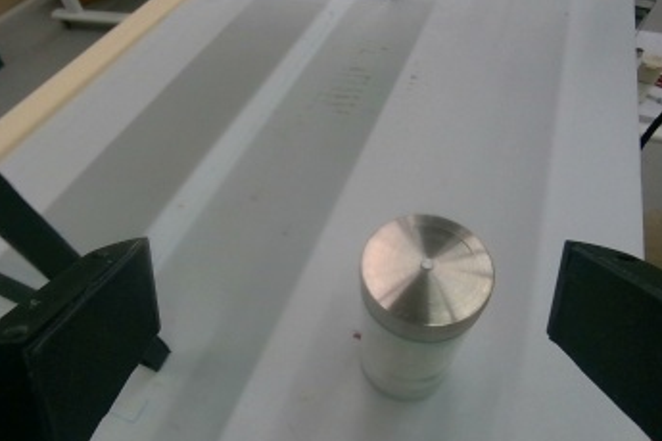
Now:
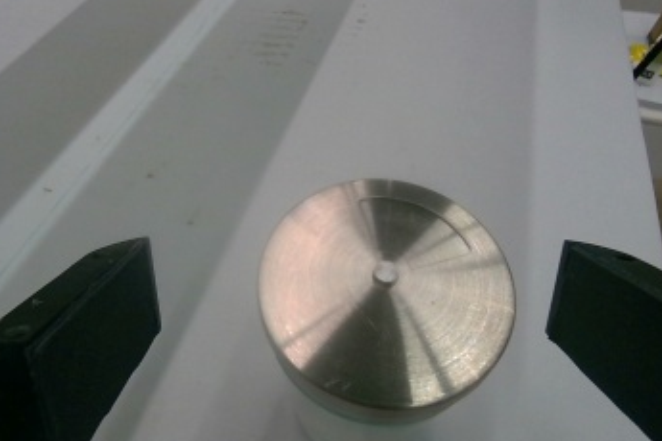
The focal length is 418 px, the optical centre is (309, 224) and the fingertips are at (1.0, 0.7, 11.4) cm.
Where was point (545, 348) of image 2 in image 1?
[547, 347]
